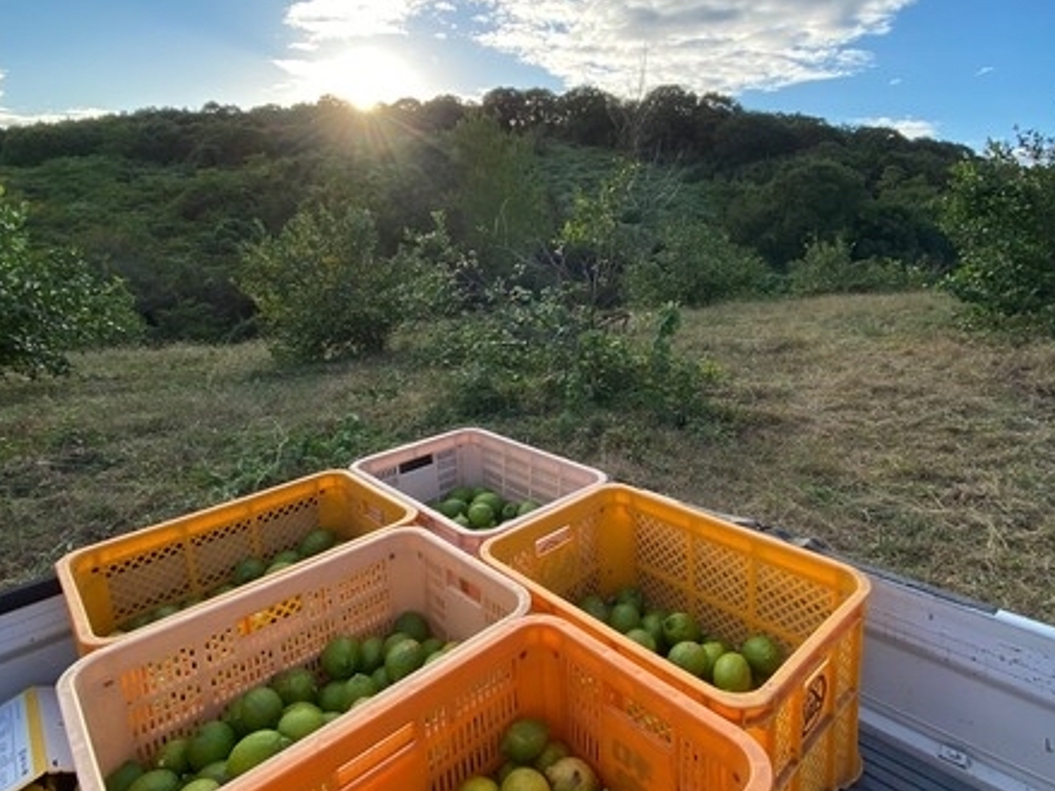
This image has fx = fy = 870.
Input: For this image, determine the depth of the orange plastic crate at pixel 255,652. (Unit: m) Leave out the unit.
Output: 0.894
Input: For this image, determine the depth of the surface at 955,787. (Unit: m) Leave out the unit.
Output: 0.930
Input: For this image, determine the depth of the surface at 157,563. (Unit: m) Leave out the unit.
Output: 1.047
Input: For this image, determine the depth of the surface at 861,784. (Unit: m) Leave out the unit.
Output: 0.941
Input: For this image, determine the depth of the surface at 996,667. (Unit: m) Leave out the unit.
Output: 0.909
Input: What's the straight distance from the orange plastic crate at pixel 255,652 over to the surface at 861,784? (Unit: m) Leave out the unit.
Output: 0.657
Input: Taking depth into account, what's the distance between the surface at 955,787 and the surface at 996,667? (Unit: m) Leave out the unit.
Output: 0.142
